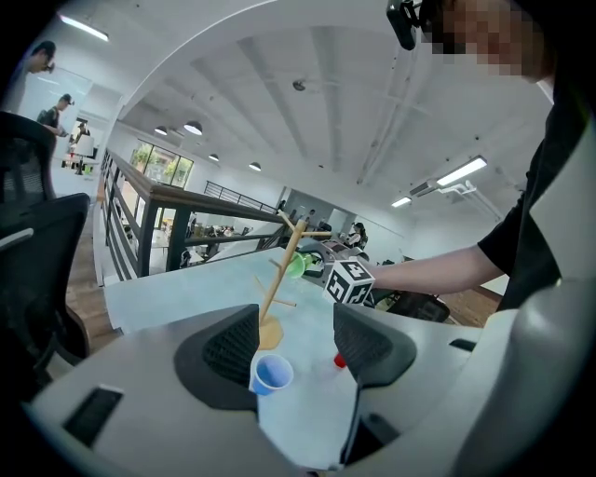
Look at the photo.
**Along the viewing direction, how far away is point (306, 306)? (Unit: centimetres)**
58.9 centimetres

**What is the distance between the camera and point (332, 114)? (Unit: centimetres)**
266.3 centimetres

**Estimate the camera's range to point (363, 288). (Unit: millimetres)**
240 millimetres

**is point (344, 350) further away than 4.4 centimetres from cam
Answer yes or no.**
yes

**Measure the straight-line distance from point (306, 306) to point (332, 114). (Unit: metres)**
3.856 metres

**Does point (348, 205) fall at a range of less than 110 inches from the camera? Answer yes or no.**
no

